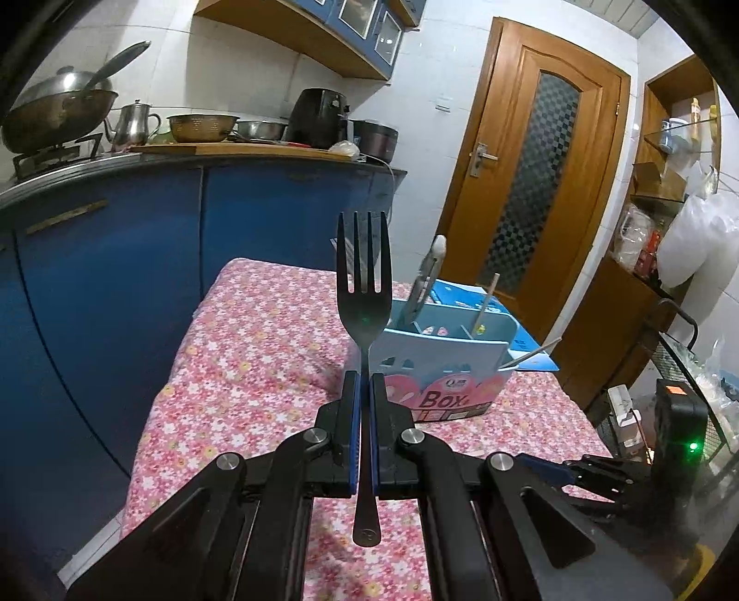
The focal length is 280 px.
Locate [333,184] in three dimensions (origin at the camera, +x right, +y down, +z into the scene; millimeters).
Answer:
(-120, -425, 902)

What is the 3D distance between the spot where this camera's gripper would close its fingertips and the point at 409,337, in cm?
10.6

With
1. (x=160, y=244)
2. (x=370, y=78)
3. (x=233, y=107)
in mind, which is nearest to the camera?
(x=160, y=244)

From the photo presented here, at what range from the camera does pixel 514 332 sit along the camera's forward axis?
0.309 metres

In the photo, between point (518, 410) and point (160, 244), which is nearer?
point (518, 410)

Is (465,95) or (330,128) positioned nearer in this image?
(330,128)

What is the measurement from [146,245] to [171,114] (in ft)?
2.151

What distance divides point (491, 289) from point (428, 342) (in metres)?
0.120

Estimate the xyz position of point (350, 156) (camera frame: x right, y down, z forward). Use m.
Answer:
(-0.061, -0.526, 0.881)

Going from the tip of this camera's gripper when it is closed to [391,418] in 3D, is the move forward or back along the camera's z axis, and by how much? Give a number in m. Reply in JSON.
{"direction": "back", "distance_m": 0.040}

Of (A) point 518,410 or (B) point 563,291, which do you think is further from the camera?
(B) point 563,291

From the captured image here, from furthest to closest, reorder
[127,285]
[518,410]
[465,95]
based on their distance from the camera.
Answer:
[465,95] → [127,285] → [518,410]

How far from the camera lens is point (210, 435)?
21.0cm

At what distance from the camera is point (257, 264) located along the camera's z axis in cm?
50.6

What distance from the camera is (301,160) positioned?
69.0 centimetres

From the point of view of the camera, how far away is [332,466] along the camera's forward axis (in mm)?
71

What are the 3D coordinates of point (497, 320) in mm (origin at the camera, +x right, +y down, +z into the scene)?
(156, 15, 320)

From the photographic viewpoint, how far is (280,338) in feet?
1.151

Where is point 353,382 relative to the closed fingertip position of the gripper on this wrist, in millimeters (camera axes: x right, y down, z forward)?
(-6, -5, -20)

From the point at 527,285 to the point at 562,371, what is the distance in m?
0.524

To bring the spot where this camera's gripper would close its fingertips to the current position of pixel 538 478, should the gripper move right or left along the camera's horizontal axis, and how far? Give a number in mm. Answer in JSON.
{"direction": "right", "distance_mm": 46}

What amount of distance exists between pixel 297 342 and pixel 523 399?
33.6 centimetres

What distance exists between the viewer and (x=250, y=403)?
0.843ft

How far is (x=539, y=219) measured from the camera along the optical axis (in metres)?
1.250

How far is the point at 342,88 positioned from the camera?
1.355 meters

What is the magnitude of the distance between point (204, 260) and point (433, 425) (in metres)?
0.549

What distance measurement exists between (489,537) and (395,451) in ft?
0.127
